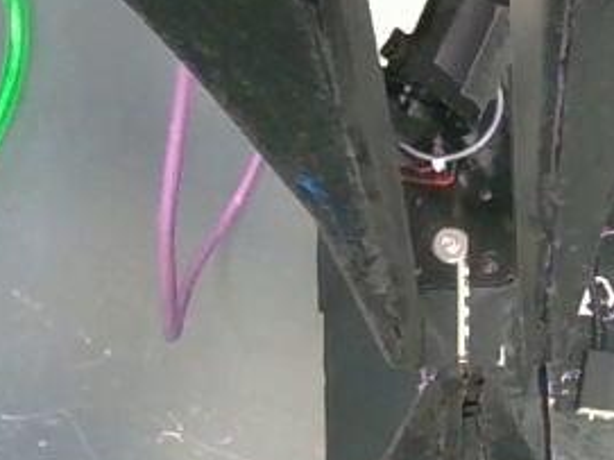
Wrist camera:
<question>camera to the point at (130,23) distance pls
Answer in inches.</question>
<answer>25.4</answer>
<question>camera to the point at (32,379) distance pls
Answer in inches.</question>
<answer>23.9</answer>
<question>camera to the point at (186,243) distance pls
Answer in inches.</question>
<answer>23.4</answer>
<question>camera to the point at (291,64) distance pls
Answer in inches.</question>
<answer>4.0</answer>
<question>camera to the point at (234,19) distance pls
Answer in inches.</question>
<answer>3.7</answer>
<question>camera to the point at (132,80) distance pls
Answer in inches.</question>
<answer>25.0</answer>
